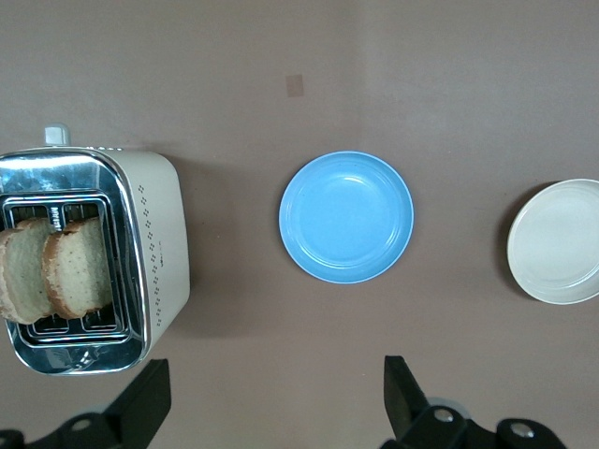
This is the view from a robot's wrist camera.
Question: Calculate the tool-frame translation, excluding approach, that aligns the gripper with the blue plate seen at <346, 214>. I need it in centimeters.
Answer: Move the gripper 7.7 cm right and 4.9 cm up.

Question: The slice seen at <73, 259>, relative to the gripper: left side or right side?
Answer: It's left for the slice seen at <73, 259>.

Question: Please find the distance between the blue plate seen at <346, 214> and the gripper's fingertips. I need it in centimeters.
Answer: It measures 40.3 cm.

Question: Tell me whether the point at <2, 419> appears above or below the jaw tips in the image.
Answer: In the image, the point at <2, 419> is below the jaw tips.

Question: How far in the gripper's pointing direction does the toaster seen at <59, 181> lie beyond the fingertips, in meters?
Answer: 0.203 m ahead.

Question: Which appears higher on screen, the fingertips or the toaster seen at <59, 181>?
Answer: In the picture, the toaster seen at <59, 181> appears higher than the fingertips.

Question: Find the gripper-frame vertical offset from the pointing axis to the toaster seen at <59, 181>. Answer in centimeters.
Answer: The up/down offset of the toaster seen at <59, 181> from the tool axis, in the gripper's own frame, is 9.1 cm up.

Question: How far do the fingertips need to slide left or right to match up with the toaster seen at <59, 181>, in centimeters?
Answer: Roughly 23.3 cm left.

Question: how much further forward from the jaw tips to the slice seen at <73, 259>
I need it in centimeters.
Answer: Around 19.5 cm to go.

